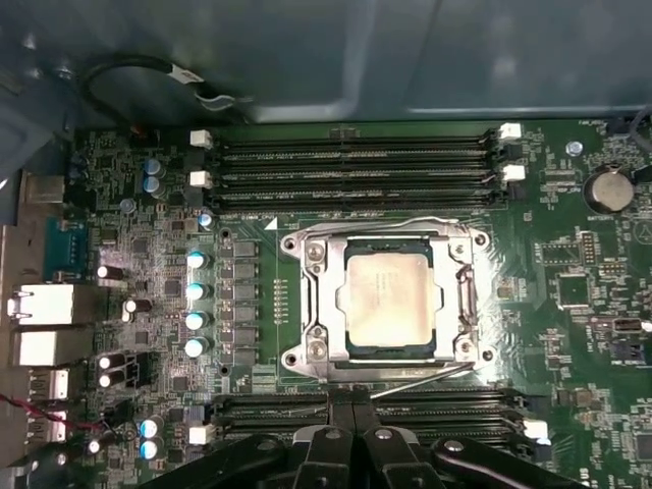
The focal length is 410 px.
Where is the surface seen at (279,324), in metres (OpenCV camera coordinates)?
(-0.021, 0.036, 0.195)

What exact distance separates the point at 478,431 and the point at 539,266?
0.277ft

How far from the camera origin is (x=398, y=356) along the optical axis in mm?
190

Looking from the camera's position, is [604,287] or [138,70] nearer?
[138,70]

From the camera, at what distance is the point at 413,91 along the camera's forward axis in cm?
18.3

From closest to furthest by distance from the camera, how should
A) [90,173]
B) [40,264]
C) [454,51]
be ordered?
[454,51] → [40,264] → [90,173]

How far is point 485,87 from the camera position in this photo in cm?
18.0

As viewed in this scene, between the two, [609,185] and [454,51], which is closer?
[454,51]

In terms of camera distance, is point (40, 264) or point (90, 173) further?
point (90, 173)

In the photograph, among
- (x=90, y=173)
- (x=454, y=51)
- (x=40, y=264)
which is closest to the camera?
(x=454, y=51)

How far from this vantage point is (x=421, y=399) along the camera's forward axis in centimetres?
18.9

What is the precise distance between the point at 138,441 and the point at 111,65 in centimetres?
16.5

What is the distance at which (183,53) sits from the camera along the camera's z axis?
153mm

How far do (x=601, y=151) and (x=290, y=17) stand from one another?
0.172 meters

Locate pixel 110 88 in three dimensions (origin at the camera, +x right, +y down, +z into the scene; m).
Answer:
(-0.090, -0.067, 0.168)

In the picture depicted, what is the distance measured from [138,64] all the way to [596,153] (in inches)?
8.59

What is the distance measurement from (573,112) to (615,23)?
6.8cm

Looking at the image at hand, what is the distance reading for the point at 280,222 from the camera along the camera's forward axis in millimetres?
201

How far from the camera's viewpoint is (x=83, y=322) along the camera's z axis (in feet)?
0.581

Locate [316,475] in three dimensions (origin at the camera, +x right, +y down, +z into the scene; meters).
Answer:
(-0.002, 0.049, 0.087)

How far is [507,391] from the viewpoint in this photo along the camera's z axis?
19.0cm

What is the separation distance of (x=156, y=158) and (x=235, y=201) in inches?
1.89

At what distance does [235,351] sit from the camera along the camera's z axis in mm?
187
